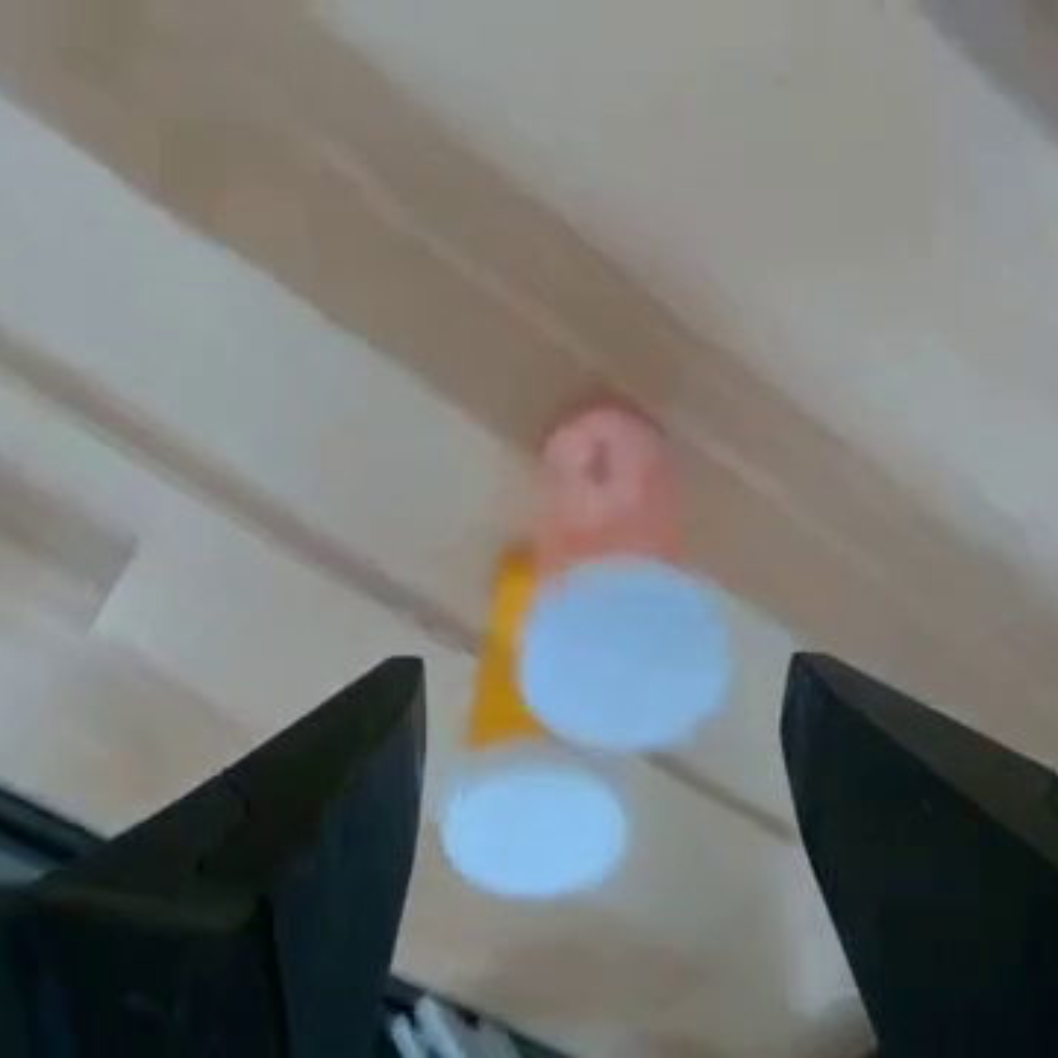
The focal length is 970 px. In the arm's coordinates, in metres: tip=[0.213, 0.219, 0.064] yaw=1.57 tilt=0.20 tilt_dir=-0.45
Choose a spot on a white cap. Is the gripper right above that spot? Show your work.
White cap: pixel (621, 633)
Spot straight below the gripper: (614, 570)
Error right in the picture ≈ 0.001 m
Error up in the picture ≈ -0.010 m
Picture right, in the arm's axes = (cos(yaw), sin(yaw)) = (cos(1.57), sin(1.57)) = (0.001, 1.000)
Picture up, in the arm's axes = (-sin(yaw), cos(yaw)) = (-1.000, 0.001)
Move = error right × picture right + error up × picture up = 0.001 × (0.001, 1.000) + (-0.010) × (-1.000, 0.001) = (0.010, 0.001) m
Goal = tip + move = (0.213, 0.219) + (0.010, 0.001) = (0.223, 0.220) m
Length of the move = √(0.010² + 0.001²) = 0.010 m
Lined up (within 0.02 m)? 0.010 < 0.02, so yes
